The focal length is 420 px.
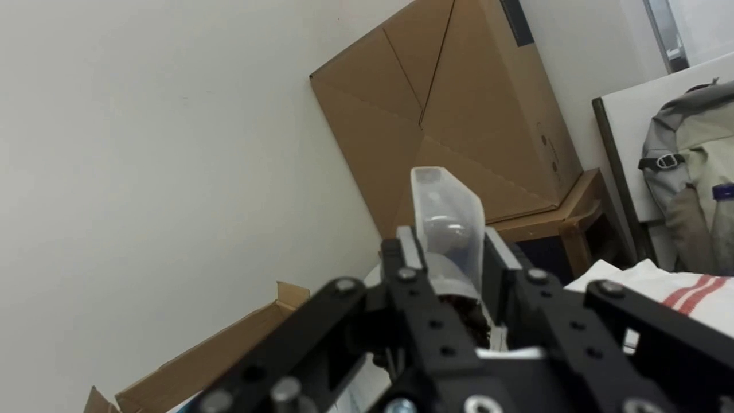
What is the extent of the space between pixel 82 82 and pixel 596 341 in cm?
90.6

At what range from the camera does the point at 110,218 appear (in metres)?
0.76

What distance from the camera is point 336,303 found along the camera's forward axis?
0.11 m

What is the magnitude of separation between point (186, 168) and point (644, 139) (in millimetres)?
1032

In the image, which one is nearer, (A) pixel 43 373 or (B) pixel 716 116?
(A) pixel 43 373

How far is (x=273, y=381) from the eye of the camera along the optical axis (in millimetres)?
86

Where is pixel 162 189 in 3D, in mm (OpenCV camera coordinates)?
(-407, -35, 841)

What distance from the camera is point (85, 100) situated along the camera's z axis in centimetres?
75.8

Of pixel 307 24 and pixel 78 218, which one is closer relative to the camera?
pixel 78 218

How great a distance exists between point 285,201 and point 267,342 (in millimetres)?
1013

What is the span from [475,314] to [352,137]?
1145 millimetres

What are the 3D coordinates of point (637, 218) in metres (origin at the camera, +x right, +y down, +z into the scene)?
(0.672, 0.029, 1.046)

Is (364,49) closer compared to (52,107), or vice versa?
(52,107)

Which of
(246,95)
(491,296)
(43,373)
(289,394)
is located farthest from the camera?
(246,95)

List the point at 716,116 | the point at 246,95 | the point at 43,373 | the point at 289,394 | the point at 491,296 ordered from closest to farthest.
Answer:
the point at 289,394 → the point at 491,296 → the point at 43,373 → the point at 716,116 → the point at 246,95

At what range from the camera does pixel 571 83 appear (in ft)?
3.78

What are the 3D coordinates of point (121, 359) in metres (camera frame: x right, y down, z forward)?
(-0.429, 0.268, 0.738)

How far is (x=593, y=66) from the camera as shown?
1.12 m

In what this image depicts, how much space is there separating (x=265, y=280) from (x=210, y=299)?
152mm

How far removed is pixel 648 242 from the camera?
1.04 metres

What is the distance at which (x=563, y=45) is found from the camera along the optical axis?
3.710ft

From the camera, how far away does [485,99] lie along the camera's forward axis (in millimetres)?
997

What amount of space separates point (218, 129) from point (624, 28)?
1.03 metres
